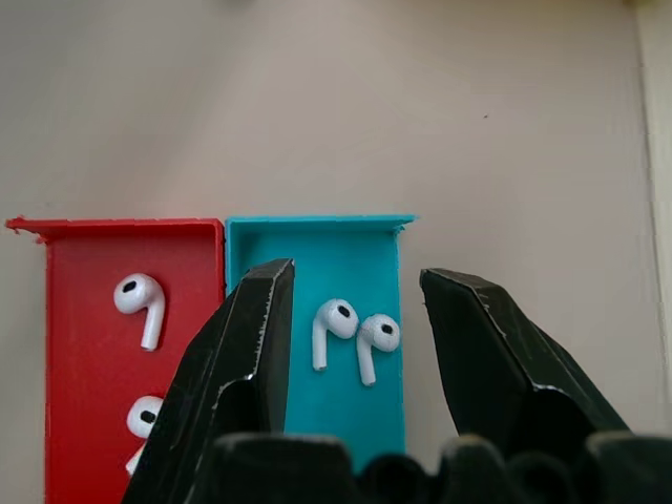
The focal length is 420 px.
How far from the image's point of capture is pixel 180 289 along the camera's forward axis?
17.4 cm

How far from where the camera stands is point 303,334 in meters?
0.18

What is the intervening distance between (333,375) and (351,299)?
0.03 meters

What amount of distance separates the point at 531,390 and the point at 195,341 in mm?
53

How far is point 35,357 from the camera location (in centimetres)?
16.5

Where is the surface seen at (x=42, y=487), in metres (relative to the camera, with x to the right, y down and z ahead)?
(-0.113, 0.092, 0.161)

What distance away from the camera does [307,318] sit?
181 mm

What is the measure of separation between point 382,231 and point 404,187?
0.03m

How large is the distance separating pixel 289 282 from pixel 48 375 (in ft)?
0.43

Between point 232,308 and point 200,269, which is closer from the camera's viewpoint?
point 232,308

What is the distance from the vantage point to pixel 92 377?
16.8 centimetres

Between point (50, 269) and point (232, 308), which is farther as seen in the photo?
point (50, 269)

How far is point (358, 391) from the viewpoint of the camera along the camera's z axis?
0.18 m

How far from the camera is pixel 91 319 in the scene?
0.556 feet

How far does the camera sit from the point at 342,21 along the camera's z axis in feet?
0.65

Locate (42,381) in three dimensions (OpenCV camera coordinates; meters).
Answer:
(-0.116, 0.052, 0.164)

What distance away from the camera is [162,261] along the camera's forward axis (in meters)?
0.17

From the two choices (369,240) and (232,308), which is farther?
(369,240)

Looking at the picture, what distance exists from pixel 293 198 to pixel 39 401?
13.2cm

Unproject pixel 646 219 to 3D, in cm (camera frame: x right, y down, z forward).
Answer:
(16.8, -1.7, 21.8)

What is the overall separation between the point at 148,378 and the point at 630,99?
0.28 m
